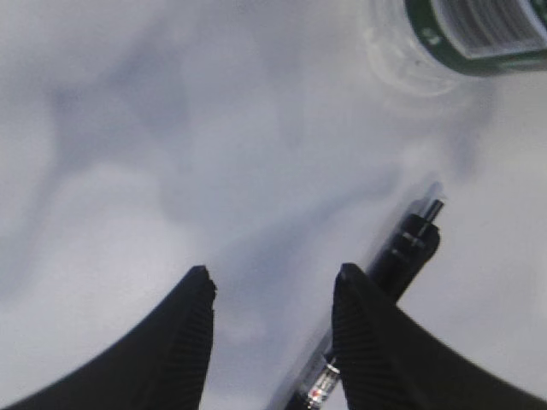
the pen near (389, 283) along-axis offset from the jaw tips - 3.4 centimeters.
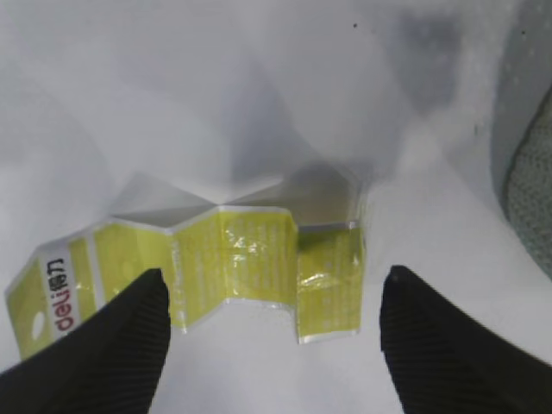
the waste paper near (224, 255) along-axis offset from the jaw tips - 2.8 centimeters.
